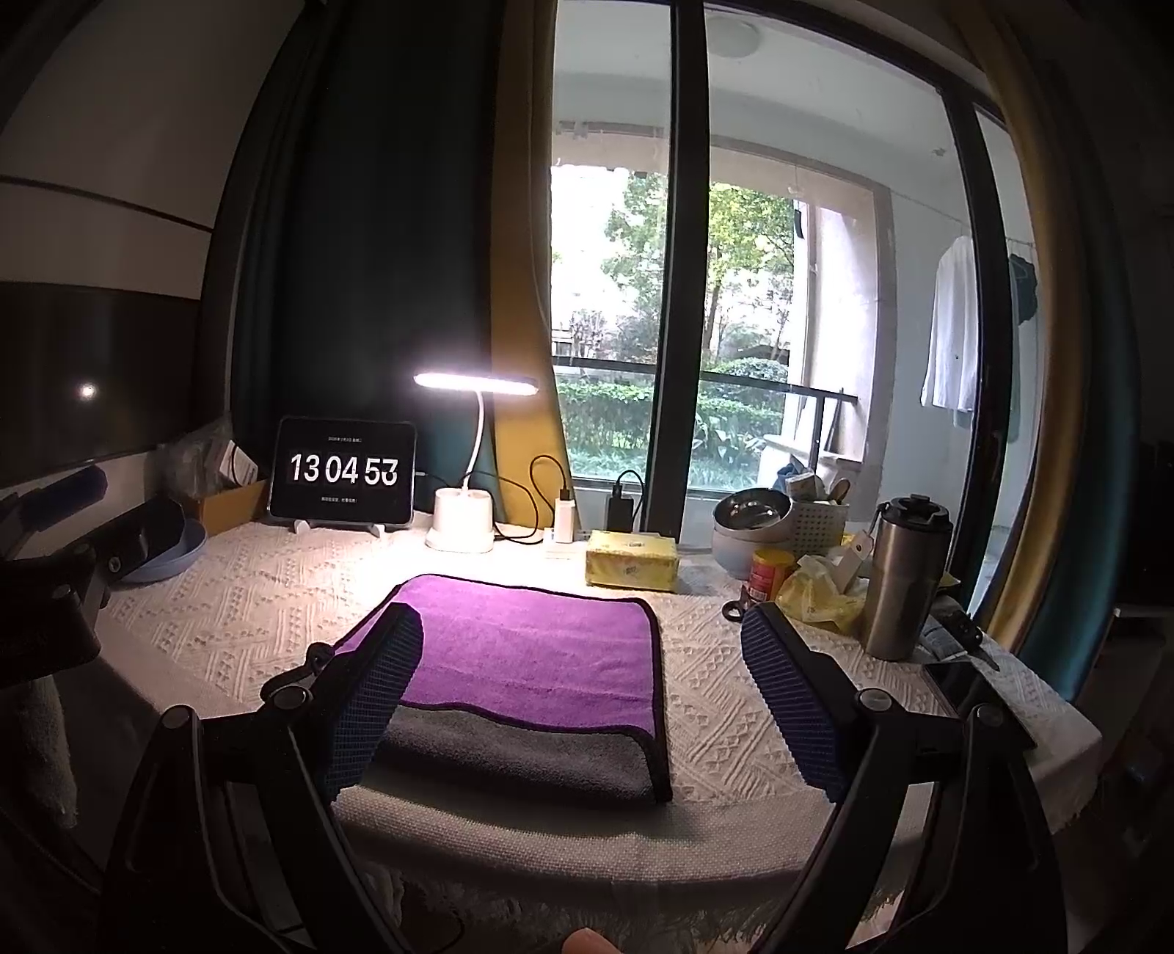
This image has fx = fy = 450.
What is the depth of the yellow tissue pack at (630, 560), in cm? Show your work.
True span: about 12.0 cm
Endpoints: (585, 557), (678, 564)
Apparent span = sqrt((678 - 585)^2 + (564 - 557)^2) = 93 px
Distance from the camera = focal length * true span / apparent span = 450 * 12.0 / 93 = 58.1 cm
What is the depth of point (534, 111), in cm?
54.5
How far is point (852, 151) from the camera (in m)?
1.740
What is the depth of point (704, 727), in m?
0.313
